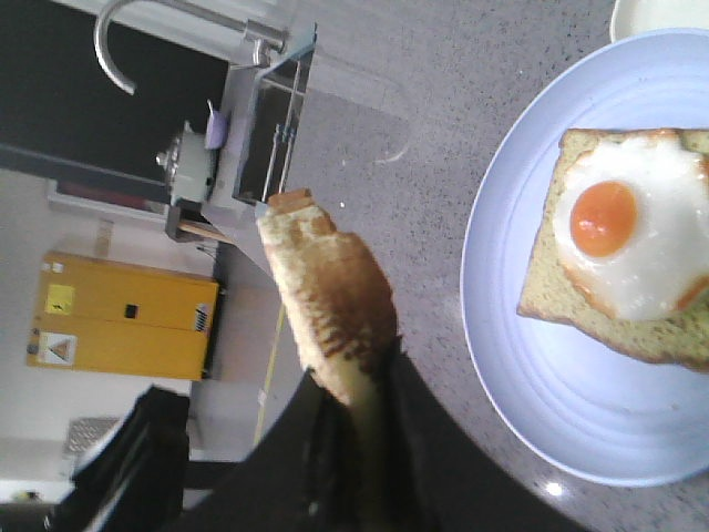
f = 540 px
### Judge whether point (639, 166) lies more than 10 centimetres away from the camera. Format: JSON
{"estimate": true}

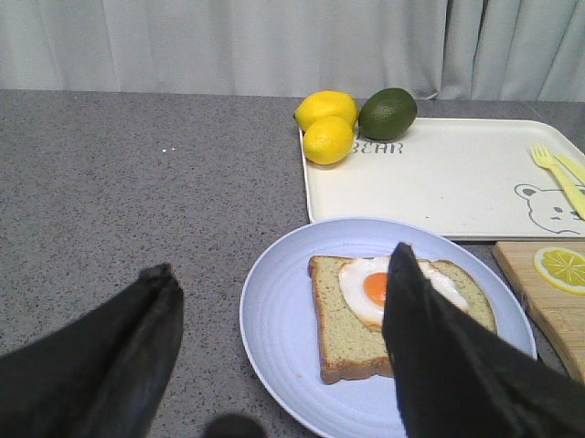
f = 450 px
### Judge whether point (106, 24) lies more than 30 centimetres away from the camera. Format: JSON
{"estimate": true}

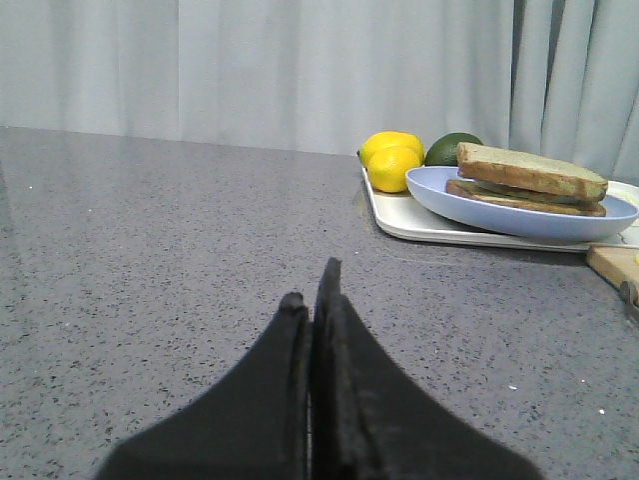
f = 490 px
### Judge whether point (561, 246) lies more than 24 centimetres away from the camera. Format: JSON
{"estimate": true}

